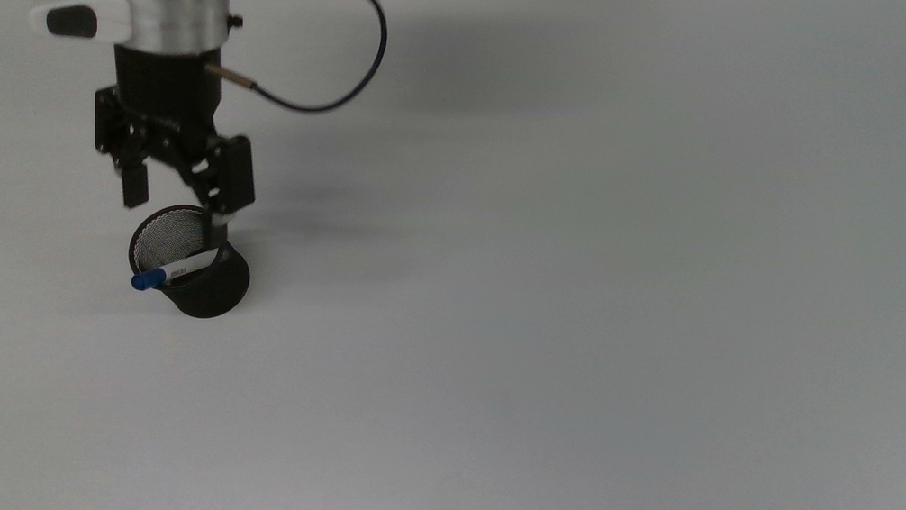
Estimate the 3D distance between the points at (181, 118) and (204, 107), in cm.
2.0
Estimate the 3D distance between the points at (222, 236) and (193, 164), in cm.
6.6
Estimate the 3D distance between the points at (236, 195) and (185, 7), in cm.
15.6
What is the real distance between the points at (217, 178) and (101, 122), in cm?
12.6
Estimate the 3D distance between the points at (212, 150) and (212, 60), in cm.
7.0
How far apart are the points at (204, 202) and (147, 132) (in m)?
0.071
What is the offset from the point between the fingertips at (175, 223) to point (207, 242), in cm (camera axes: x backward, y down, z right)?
2.6, 1.6, 3.9
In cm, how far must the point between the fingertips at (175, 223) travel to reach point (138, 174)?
5.3
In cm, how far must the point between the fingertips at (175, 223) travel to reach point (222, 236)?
5.5
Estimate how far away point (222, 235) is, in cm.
67.5
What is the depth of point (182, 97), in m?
0.605
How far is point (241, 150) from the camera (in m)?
0.634
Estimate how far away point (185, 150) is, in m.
0.637
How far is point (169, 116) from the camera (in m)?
0.608
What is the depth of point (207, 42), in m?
0.593
